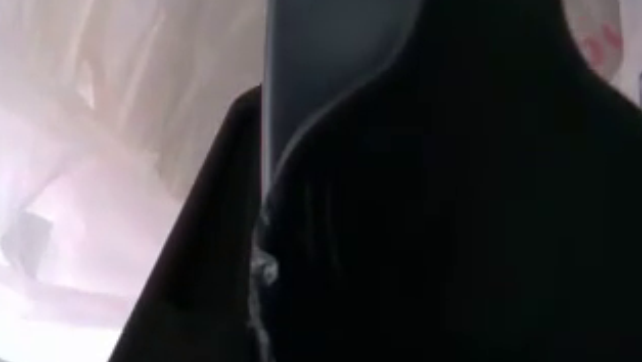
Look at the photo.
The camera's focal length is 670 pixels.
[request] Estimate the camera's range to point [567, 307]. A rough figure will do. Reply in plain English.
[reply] 2in from the camera.
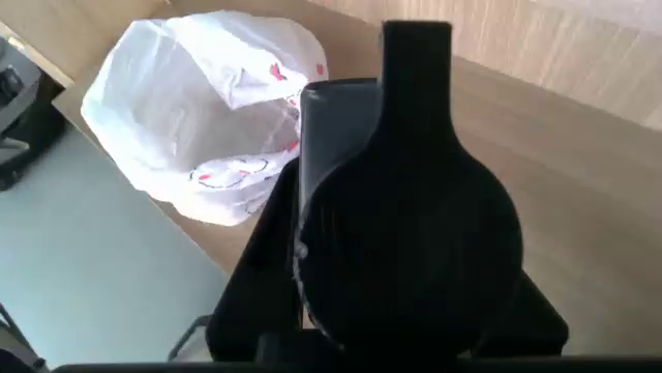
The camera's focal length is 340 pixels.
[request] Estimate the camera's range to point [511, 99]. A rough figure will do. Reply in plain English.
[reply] 19in from the camera.
